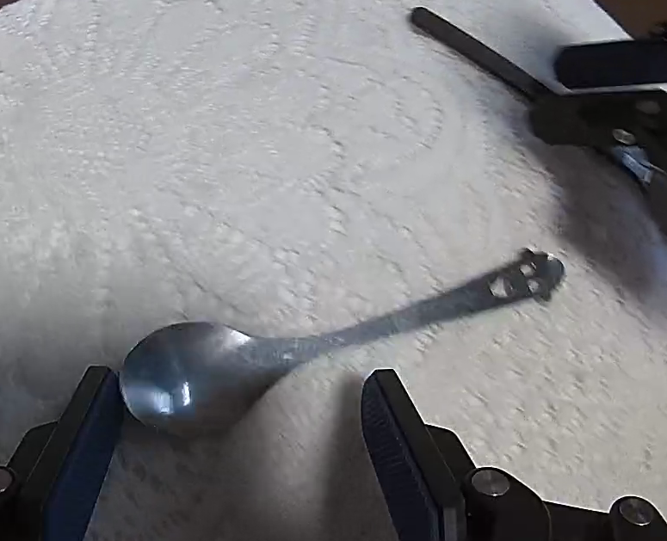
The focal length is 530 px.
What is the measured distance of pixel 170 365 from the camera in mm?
118

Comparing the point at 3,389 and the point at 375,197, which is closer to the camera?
the point at 3,389

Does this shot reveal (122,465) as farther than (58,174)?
No

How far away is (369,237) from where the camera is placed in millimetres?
153

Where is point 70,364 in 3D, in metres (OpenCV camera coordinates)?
(-0.065, 0.024, 0.119)

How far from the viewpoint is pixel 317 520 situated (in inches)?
4.70

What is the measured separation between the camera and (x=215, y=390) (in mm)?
121

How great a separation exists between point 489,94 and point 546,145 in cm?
3.0

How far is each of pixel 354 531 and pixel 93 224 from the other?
0.107m

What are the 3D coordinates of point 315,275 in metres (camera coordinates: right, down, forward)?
(-0.005, 0.001, 0.145)

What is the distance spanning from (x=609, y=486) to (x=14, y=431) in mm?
170

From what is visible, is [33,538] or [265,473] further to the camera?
[265,473]

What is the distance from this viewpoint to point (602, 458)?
0.144 m

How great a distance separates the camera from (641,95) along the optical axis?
14.3 centimetres

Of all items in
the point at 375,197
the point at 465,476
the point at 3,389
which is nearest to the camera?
the point at 465,476

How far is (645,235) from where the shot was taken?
184mm

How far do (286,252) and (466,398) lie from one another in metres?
0.065

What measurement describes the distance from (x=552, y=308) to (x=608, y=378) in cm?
3.2

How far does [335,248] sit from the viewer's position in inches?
5.88

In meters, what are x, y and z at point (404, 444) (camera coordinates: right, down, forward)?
(0.014, 0.031, 0.093)

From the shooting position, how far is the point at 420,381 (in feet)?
0.460

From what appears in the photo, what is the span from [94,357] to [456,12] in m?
0.199

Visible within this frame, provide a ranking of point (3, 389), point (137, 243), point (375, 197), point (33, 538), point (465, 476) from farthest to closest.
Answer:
point (375, 197) > point (137, 243) > point (3, 389) > point (465, 476) > point (33, 538)
